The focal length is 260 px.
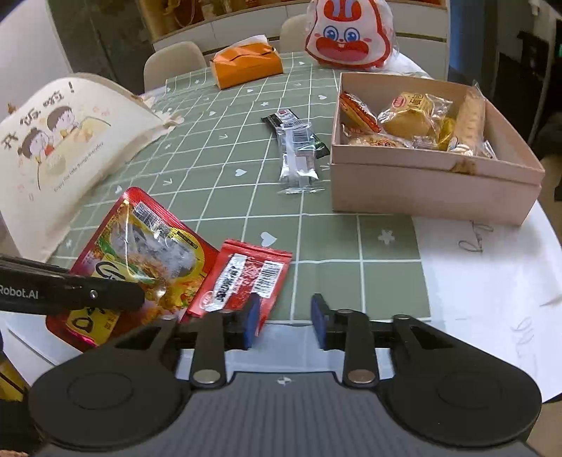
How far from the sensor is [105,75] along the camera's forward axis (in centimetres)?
132.2

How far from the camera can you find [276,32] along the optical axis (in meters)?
1.086

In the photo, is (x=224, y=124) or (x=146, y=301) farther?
(x=224, y=124)

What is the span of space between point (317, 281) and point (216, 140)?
274 mm

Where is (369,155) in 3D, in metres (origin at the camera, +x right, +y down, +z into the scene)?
(0.063, -0.061, 0.182)

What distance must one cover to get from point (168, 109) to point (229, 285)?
52.6 centimetres

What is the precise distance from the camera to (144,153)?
1.291ft

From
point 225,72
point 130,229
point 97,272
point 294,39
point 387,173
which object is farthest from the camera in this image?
point 294,39

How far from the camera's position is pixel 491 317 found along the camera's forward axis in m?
0.145

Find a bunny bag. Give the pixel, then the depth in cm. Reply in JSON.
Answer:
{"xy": [349, 33], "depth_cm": 42.7}

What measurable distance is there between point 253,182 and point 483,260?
241 mm

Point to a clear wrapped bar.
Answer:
(297,154)

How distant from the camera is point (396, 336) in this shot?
0.250ft

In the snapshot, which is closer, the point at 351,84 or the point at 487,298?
the point at 487,298

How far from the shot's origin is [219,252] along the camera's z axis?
21.7 cm

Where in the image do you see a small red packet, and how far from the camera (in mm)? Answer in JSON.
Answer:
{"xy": [245, 277], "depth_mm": 199}

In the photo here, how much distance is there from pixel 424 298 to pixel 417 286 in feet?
0.037

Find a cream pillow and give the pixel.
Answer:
(63, 148)

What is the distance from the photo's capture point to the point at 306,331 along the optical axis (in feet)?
0.560

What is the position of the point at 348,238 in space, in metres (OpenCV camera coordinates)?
(0.053, 0.000, 0.212)

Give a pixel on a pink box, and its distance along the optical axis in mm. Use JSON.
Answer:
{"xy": [432, 183], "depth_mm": 184}

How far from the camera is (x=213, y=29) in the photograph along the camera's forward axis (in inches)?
42.92

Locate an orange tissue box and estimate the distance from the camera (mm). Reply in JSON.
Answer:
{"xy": [247, 65], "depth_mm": 497}
